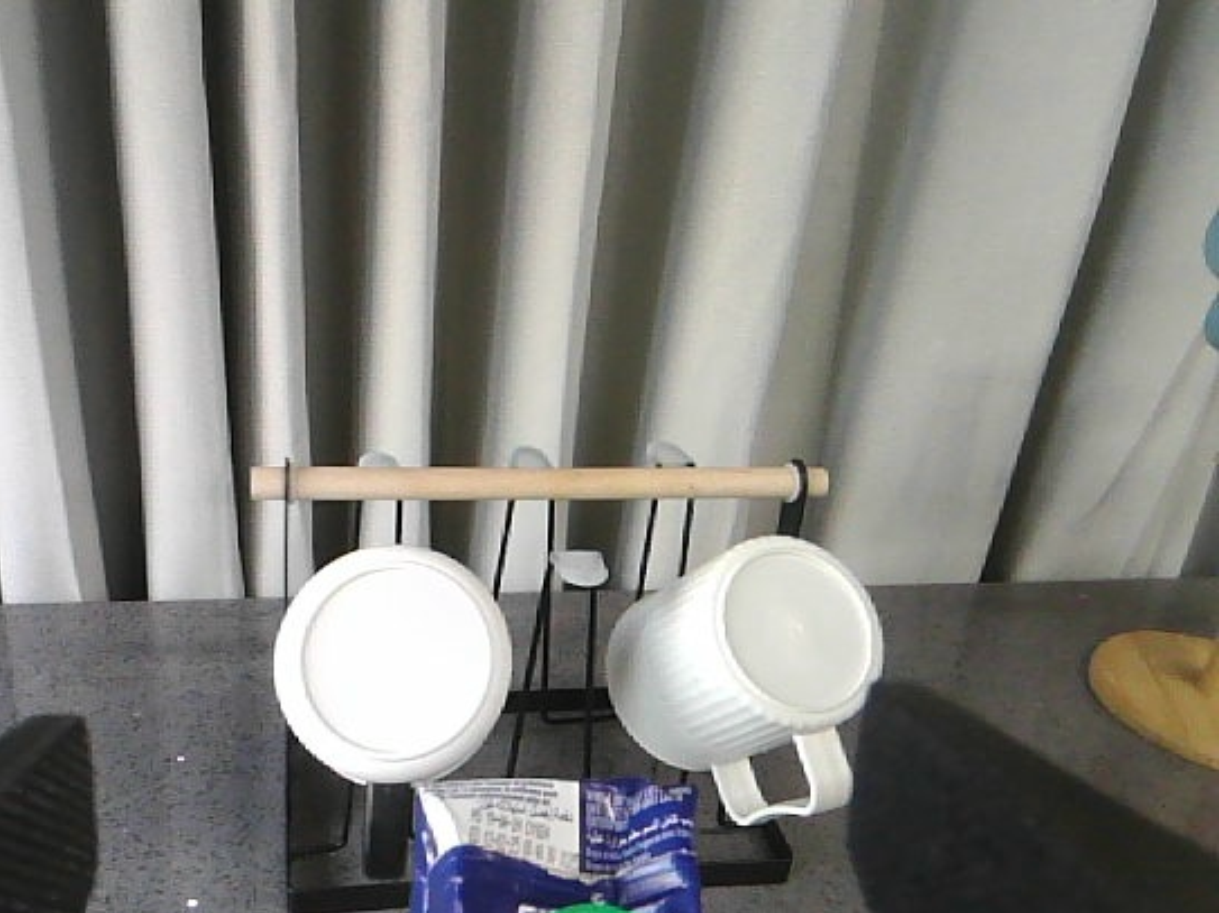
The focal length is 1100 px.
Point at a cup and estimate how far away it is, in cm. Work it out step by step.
Location: (737, 662)
Edges: (694, 570), (829, 808)
Size in pixels = √((829 - 694)² + (808 - 570)²) = 274 px
True size ≈ 10.0 cm
Distance = focal length × true size / size in pixels = 1100 × 10.0 / 274 = 40.1 cm
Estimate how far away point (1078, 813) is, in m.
0.078
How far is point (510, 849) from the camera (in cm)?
24.2
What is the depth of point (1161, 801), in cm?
57.2
